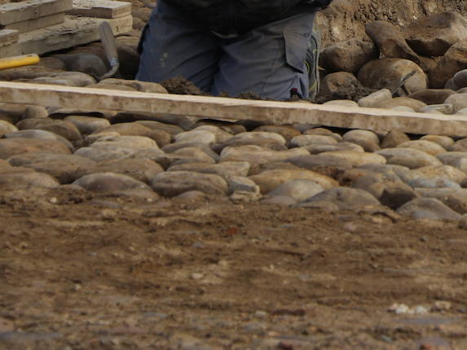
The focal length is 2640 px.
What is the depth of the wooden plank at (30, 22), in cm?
967.2
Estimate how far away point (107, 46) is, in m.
9.461
